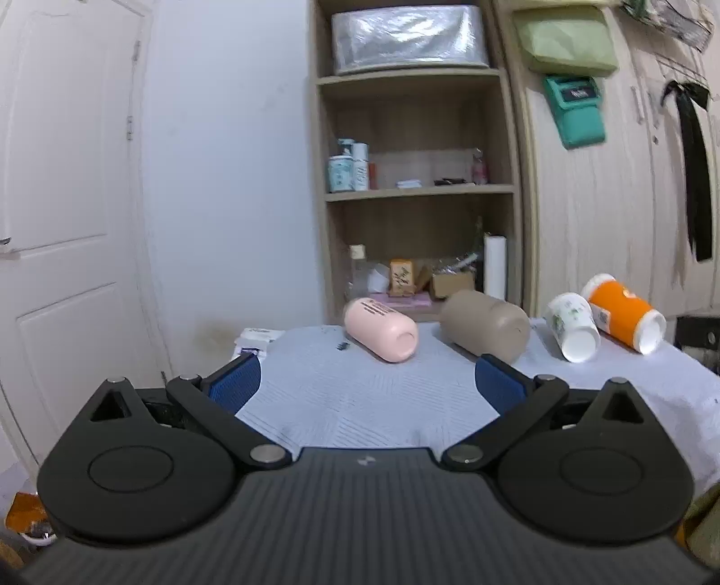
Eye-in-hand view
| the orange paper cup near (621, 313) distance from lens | 14.2 inches |
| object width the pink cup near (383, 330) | 2.3 inches |
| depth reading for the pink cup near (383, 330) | 15.6 inches |
